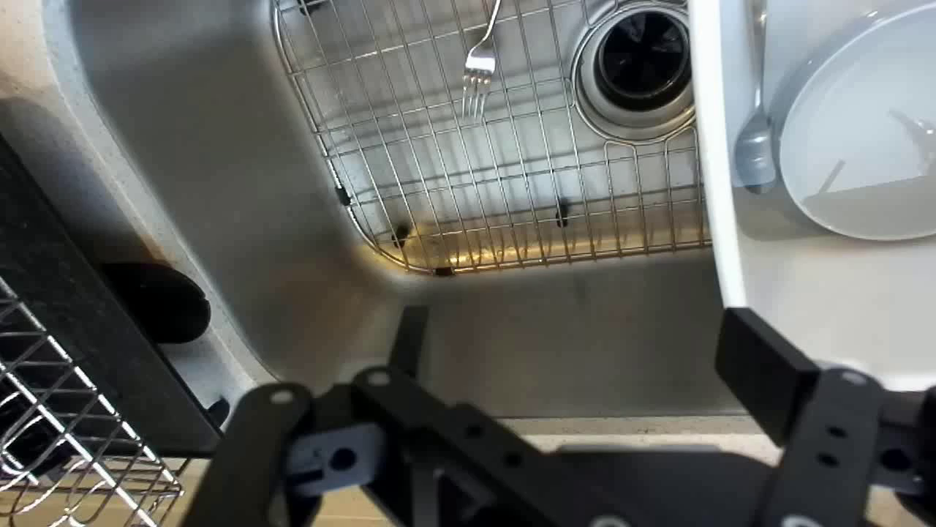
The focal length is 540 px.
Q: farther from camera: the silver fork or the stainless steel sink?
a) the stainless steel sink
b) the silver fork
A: a
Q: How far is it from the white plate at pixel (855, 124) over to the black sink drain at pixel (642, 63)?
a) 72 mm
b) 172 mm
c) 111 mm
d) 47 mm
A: b
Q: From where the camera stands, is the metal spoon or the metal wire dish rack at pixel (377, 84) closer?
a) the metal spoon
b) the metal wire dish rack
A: a
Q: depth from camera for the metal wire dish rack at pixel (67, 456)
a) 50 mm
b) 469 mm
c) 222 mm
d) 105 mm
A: b
